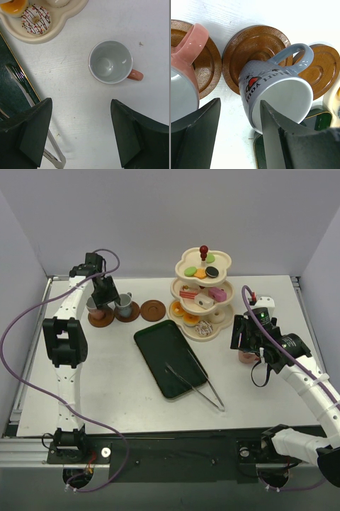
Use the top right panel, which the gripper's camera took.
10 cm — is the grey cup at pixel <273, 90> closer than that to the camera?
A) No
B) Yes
A
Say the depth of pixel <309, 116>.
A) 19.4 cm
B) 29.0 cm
B
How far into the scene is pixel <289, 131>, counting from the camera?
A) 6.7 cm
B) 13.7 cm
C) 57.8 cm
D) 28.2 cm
A
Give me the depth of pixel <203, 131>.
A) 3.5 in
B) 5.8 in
A
